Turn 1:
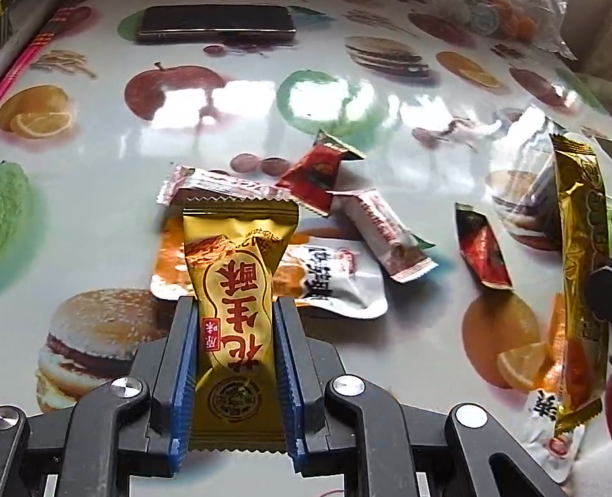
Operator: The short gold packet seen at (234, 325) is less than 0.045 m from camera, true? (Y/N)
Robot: N.
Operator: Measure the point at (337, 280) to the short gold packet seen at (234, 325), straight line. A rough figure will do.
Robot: It's about 0.11 m.
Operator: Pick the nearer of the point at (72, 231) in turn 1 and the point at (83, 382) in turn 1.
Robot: Should be the point at (83, 382) in turn 1.
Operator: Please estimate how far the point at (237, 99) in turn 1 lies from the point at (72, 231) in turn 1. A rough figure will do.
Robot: Looks like 0.16 m.
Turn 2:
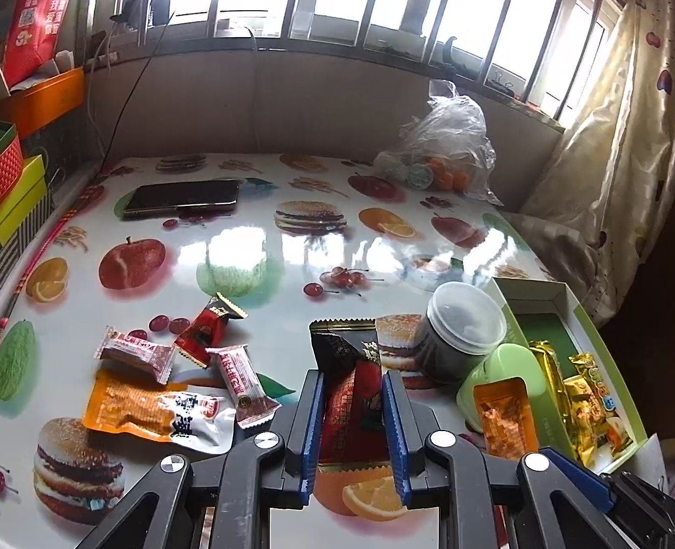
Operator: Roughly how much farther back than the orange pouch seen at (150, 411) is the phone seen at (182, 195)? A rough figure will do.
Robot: By about 0.20 m.
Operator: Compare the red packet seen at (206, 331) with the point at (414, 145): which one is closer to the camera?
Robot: Going with the red packet seen at (206, 331).
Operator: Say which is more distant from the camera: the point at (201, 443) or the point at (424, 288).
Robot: The more distant is the point at (424, 288).
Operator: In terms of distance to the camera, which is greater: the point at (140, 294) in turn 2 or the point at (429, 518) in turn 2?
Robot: Looks like the point at (140, 294) in turn 2.
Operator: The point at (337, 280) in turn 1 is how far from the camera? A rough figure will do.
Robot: About 0.22 m.
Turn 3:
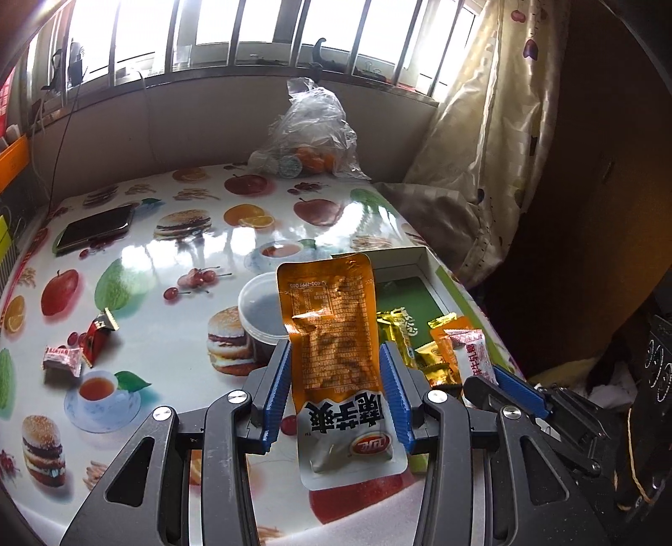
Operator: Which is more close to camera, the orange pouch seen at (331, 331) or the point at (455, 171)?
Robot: Should be the orange pouch seen at (331, 331).
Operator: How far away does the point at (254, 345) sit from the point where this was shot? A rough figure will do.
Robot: The depth is 0.22 m.
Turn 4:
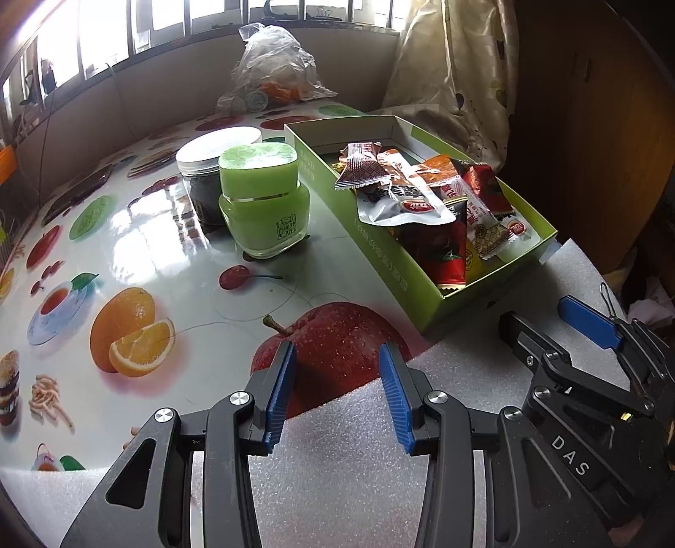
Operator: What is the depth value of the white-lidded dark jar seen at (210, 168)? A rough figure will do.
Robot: Looks like 0.15 m.
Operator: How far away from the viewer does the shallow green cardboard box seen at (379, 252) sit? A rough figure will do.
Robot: Approximately 0.15 m.
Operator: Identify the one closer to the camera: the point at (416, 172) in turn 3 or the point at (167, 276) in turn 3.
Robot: The point at (167, 276) in turn 3 is the nearer one.
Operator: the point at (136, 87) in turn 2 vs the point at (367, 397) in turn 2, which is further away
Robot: The point at (136, 87) in turn 2 is farther.
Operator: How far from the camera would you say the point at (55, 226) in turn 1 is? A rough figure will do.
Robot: The point at (55, 226) in turn 1 sits about 0.21 m away.
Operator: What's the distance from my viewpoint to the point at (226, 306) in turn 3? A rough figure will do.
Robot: Its depth is about 0.26 m.
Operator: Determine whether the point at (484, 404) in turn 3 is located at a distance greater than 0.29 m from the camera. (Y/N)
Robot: N.
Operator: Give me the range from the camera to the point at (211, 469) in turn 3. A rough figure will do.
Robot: Its depth is about 0.05 m.
